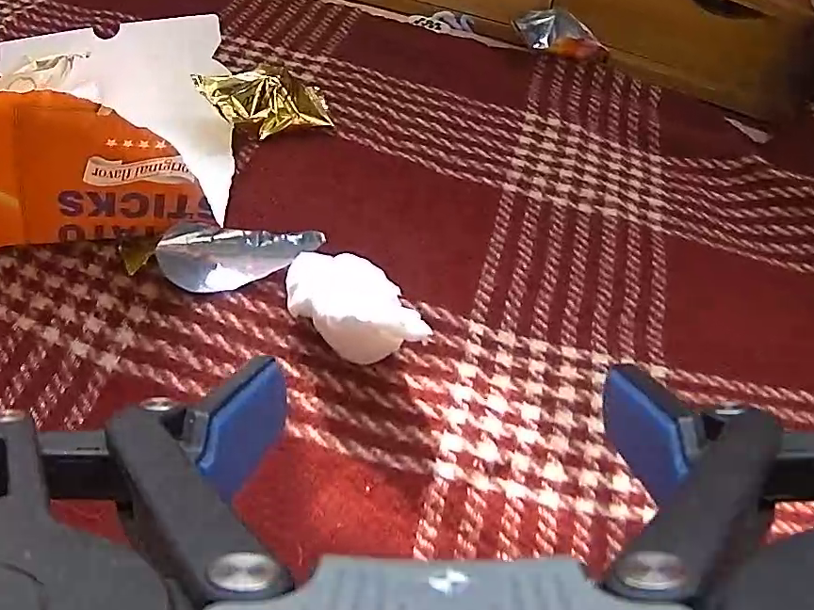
Query: To protect a centred gripper from the gold foil wrapper at <272, 101>, on which side should a bumper pad go, left or right?
Result: left
Query: If someone blew on the gold foil wrapper at <272, 101> from the side facing away from the middle of the photo, which way would it drift in the image, left or right?
Result: right
Query: If y increases upward from the bottom of the image, is the y of the white tissue at <346, 296> minus the y of the gold foil wrapper at <272, 101> positive or negative?
Result: negative
